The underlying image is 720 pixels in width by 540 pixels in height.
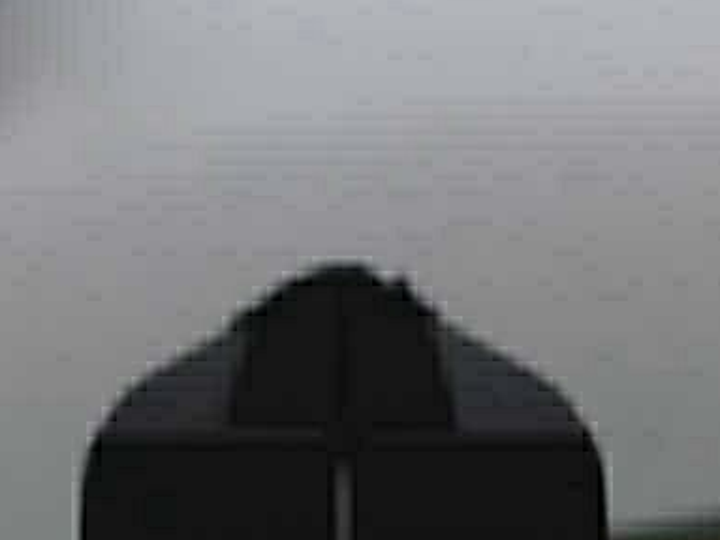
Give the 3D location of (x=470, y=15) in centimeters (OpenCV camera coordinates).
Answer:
(6.8, -15.6, 76.6)

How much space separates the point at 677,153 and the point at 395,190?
167 millimetres

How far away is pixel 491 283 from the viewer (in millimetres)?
659

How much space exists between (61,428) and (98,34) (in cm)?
25.5

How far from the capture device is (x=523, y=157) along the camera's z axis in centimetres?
70.8

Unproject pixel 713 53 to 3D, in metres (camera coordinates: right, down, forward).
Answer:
(0.216, -0.132, 0.765)

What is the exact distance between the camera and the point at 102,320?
0.630m

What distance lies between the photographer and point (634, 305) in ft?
2.157

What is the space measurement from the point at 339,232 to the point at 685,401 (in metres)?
0.199

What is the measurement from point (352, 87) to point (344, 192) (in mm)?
77

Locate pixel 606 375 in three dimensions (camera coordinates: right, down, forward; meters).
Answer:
(0.124, 0.053, 0.633)

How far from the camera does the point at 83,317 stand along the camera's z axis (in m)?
0.631

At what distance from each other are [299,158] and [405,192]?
2.43 inches

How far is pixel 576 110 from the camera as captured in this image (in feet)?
2.398

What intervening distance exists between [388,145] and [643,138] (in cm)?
14.9

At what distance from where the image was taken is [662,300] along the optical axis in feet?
2.169

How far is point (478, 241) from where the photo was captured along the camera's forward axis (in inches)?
26.50

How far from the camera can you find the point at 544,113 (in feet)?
2.386
